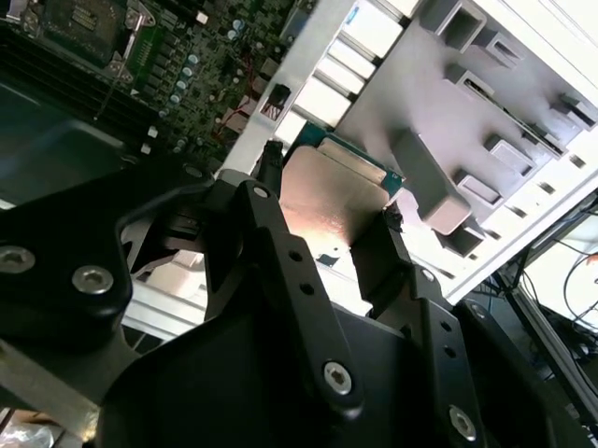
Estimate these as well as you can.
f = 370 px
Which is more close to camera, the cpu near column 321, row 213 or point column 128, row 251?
Point column 128, row 251

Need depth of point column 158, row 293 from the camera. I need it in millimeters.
524 mm

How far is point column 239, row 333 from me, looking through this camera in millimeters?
71 mm

